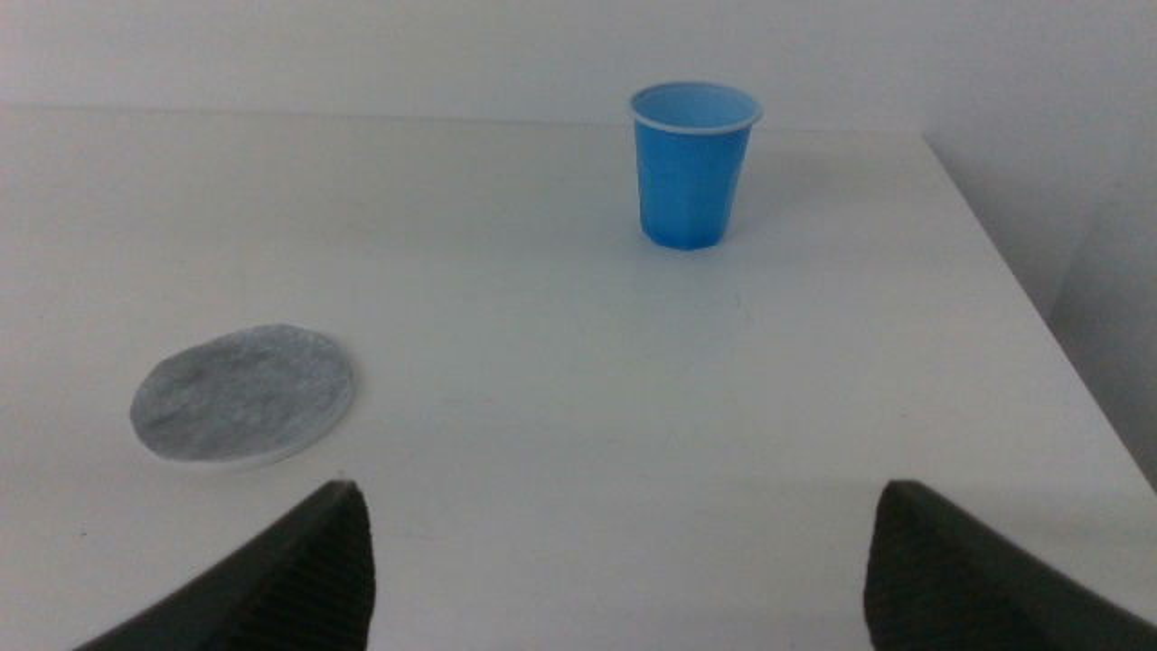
**Question:** Wider than 9.1 cm? I mean the cup at [689, 165]. Return a boolean.
**Answer:** false

